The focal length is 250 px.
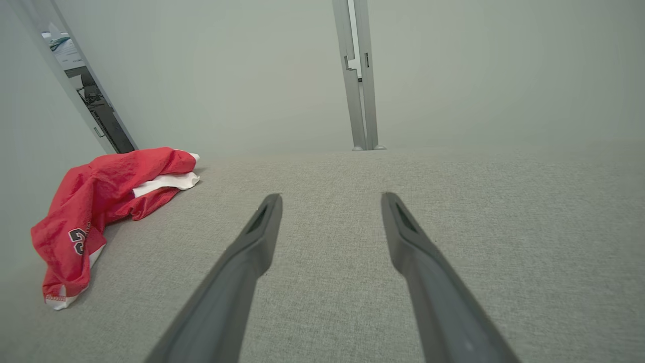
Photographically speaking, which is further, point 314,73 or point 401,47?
point 314,73

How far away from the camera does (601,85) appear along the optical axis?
526mm

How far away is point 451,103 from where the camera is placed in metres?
0.637

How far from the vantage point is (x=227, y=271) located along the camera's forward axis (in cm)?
7.0

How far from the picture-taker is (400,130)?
2.345 ft

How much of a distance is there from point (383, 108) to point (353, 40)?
19.4 centimetres

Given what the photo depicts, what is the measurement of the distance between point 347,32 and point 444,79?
268 mm

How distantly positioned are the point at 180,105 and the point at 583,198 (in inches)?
41.56

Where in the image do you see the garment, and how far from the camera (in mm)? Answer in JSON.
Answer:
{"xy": [95, 211], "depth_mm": 377}

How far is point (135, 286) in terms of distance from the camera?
282 millimetres

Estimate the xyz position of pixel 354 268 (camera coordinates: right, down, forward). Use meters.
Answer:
(0.031, 0.084, 0.237)

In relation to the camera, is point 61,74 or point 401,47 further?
point 61,74

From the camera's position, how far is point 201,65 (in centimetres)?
78.1

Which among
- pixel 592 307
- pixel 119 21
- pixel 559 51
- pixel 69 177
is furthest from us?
pixel 119 21

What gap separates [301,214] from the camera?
31.9cm

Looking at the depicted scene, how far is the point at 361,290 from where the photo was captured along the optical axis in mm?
218

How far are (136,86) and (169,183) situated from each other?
71.3 centimetres

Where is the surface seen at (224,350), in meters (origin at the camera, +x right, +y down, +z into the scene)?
(-0.022, 0.039, 0.056)
